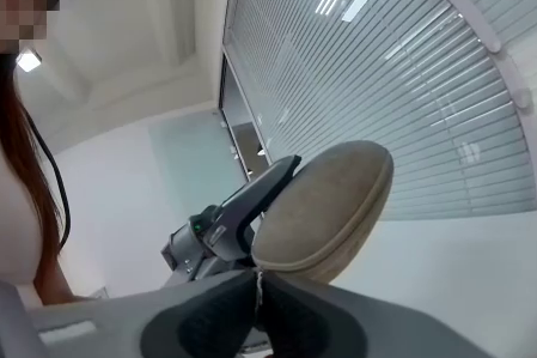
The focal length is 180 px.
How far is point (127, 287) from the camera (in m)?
1.539
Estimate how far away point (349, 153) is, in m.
0.136
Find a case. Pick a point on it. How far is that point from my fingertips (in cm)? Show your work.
Where the fingertips would meet: at (247, 264), depth: about 10.7 cm
Case: at (325, 212), depth: about 11.0 cm
Forward = object depth - fingertip depth = 11.0 - 10.7 = 0.3 cm
Right of the fingertips: about 5.0 cm
Down from the fingertips: about -3.2 cm
Total distance = sqrt(forward^2 + right^2 + down^2) = sqrt(0.3^2 + 5.0^2 + (-3.2)^2) = 5.9 cm
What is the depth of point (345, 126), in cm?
54.9
